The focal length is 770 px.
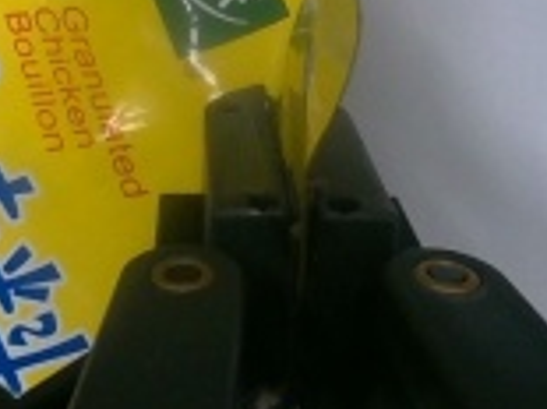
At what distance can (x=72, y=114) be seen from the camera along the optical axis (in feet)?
0.31

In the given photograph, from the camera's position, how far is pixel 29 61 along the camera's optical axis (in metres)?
0.09

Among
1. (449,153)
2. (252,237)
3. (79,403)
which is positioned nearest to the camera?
(79,403)

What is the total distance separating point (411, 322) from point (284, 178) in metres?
0.02

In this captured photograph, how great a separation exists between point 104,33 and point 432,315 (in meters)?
0.05

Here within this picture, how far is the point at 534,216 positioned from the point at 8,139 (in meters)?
0.10

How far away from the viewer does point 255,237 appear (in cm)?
7.9

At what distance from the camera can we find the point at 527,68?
156 mm

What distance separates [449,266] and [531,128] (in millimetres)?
86

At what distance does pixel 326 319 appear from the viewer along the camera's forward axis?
8.2 cm

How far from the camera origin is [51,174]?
0.09m

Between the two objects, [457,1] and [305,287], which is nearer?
[305,287]

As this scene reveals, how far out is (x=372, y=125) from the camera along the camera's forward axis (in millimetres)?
149

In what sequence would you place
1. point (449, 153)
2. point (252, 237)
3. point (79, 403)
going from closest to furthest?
point (79, 403)
point (252, 237)
point (449, 153)

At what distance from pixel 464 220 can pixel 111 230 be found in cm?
7.8

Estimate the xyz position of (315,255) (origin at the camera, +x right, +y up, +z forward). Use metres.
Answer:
(0.004, -0.005, 0.080)

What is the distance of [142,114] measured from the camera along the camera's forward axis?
0.314 ft

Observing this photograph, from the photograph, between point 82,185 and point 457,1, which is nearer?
point 82,185

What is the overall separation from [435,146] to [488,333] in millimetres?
86

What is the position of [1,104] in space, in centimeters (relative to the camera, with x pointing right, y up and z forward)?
(-3.4, 1.3, 9.3)

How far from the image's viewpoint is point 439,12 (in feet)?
0.51

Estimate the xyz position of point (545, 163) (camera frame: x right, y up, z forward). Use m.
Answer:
(0.052, 0.008, 0.153)
